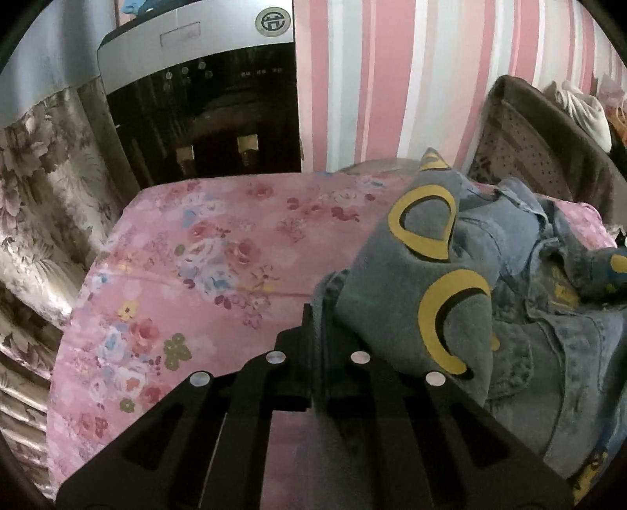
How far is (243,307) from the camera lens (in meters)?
0.181

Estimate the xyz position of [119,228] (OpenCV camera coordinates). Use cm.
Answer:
(-26.2, -3.1, 25.0)

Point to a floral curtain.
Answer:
(43, 188)

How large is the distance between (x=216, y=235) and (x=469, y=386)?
239 millimetres

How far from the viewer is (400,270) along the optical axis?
0.341 ft

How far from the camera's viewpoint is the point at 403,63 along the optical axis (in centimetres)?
49.2

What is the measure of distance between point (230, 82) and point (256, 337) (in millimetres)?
356

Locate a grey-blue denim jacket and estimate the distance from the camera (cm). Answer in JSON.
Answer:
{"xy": [430, 283], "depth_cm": 9.6}

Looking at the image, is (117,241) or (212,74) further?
(212,74)

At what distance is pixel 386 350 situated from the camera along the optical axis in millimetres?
86

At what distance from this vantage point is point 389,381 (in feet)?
0.213

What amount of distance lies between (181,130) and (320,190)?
0.978ft

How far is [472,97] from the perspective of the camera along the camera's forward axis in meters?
0.537

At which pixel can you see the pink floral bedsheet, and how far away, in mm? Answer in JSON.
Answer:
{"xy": [204, 267], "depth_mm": 207}

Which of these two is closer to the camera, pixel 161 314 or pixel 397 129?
pixel 161 314

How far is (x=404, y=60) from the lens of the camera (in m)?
0.483

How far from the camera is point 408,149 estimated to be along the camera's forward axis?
719 mm

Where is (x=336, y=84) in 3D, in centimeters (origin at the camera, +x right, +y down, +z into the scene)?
(6.4, -46.6, 55.8)

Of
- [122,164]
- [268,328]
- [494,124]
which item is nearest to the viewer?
[268,328]

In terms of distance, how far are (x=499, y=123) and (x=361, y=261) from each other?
846mm
